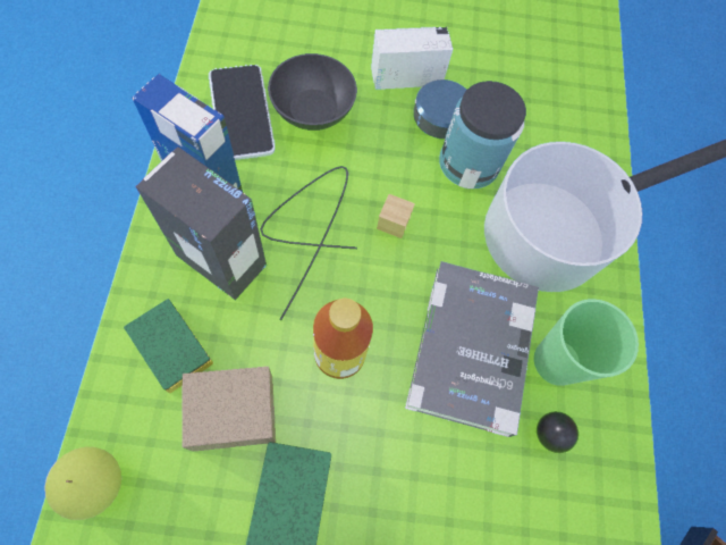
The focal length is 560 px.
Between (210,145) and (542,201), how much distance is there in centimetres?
45.1

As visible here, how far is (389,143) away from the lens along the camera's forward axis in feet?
2.64

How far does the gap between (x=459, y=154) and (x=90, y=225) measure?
1195 millimetres

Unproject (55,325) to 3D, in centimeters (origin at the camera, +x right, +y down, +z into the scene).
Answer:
(-78.5, 13.4, 142.8)

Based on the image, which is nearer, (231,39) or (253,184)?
(253,184)

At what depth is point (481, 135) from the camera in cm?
67.7

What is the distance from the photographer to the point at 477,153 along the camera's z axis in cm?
70.5

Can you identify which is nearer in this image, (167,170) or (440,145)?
(167,170)

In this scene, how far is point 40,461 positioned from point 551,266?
1251 millimetres

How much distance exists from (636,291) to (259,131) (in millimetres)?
558

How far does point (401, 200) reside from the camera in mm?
729

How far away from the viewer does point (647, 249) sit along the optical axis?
64.23 inches

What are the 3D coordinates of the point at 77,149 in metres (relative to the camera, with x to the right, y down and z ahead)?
(-0.827, -0.357, 1.626)

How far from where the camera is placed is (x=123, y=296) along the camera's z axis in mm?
692

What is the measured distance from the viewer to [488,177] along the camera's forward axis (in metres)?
0.76

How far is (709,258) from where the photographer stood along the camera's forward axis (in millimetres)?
1634

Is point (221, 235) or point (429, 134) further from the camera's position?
point (429, 134)
